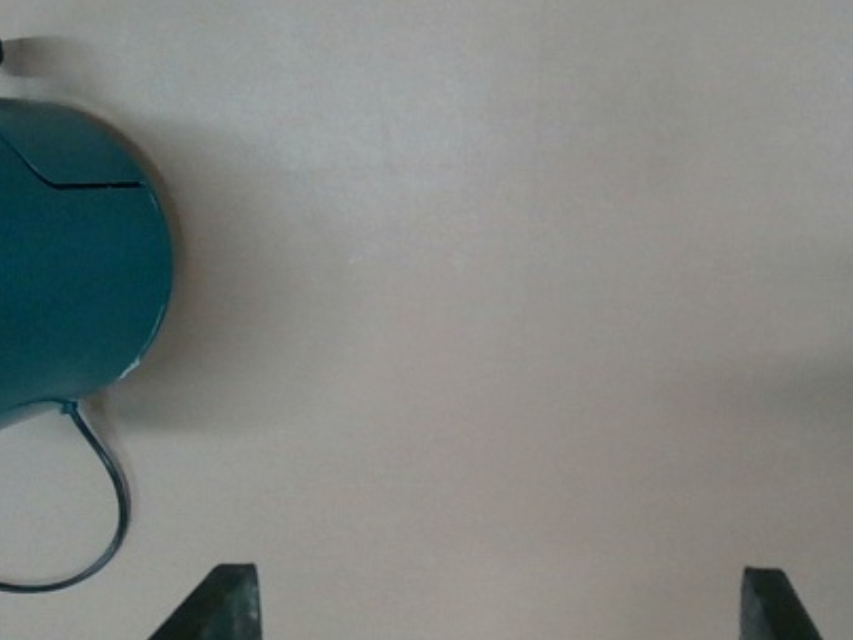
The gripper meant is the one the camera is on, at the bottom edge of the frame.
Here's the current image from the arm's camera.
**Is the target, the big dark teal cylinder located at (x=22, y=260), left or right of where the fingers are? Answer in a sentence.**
From the hand's current position, the big dark teal cylinder located at (x=22, y=260) is to the left.

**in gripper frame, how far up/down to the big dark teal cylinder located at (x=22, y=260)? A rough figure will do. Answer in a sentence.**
The TCP, moving up or down in the tool frame to center on the big dark teal cylinder located at (x=22, y=260), needs to go 6 centimetres up.

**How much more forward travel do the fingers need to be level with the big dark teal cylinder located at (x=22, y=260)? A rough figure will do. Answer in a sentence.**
The forward offset of the big dark teal cylinder located at (x=22, y=260) from the gripper's fingertips along the gripper's axis is 32 centimetres.

